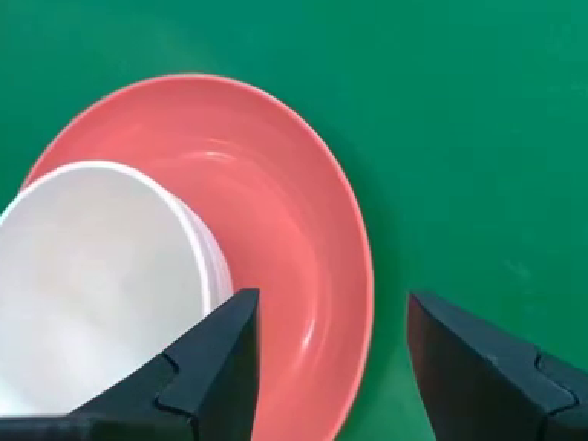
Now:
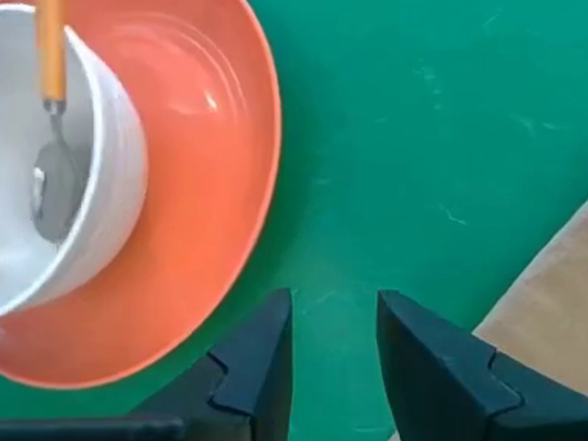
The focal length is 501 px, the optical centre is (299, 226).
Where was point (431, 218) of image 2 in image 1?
hidden
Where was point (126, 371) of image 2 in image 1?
out of view
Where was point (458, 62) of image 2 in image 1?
[558, 266]
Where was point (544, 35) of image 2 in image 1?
out of view
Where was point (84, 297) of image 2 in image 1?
hidden
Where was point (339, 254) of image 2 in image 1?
[413, 440]
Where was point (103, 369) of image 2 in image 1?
out of view
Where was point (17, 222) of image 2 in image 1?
[94, 342]
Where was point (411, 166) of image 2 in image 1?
hidden
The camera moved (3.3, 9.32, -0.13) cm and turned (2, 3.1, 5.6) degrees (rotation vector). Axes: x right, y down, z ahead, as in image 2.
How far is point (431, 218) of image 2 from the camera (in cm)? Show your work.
In image 1: hidden, so can't triangulate
Depth by eye ≈ 22.9 cm
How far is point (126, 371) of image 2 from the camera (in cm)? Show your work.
In image 1: out of view, so can't triangulate
Depth by eye ≈ 23.0 cm
